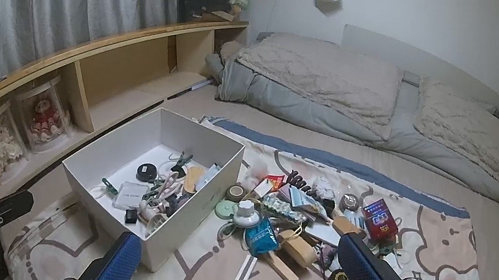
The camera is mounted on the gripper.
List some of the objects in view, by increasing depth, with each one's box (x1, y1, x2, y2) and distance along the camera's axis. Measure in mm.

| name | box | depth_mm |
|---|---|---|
| wooden block | [279, 230, 317, 268] | 366 |
| blue snack packet | [245, 219, 280, 257] | 395 |
| red box | [362, 199, 398, 242] | 417 |
| wooden block | [333, 216, 366, 239] | 423 |
| brown tape roll | [225, 184, 247, 202] | 521 |
| wooden block | [184, 166, 205, 194] | 542 |
| white storage box | [63, 109, 244, 272] | 605 |

